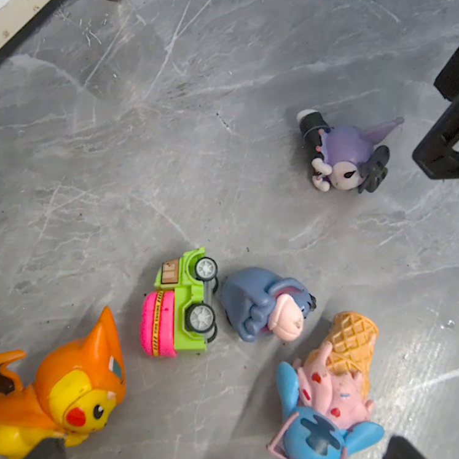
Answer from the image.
If this picture were rotated 180 degrees, would the pink-backed green car end up to the right or left of the orange dragon?
A) left
B) right
-> A) left
Would the claim 'the pink-backed green car sits to the left of the orange dragon from the camera's view' be accurate?
A) yes
B) no
-> B) no
